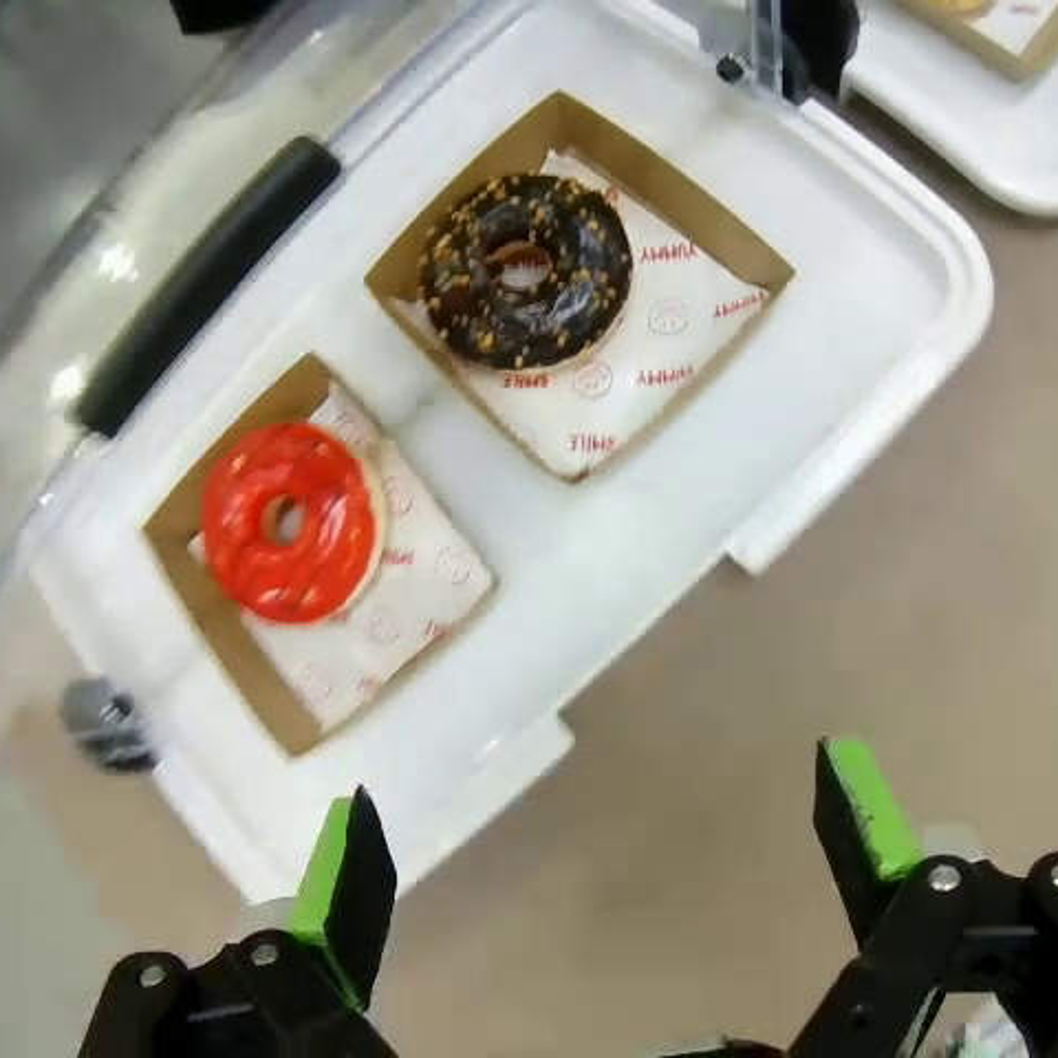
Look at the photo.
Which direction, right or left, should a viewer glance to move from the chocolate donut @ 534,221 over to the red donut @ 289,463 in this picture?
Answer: left
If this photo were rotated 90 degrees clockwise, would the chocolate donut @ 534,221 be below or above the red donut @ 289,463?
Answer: below
